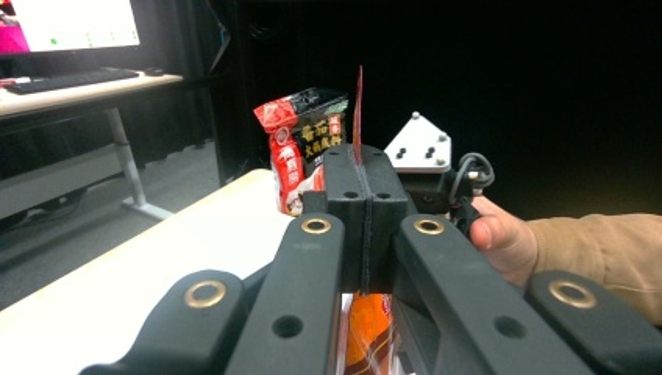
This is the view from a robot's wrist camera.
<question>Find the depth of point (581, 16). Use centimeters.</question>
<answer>Roughly 77.9 cm from the viewpoint.</answer>
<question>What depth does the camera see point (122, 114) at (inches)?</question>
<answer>It's about 85.0 in away.</answer>
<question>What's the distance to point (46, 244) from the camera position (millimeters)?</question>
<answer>About 1642 mm from the camera.</answer>
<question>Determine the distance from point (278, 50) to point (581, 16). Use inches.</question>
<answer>approx 41.0 in</answer>
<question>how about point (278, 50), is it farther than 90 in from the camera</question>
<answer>no</answer>
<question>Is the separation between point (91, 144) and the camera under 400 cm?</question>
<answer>yes</answer>
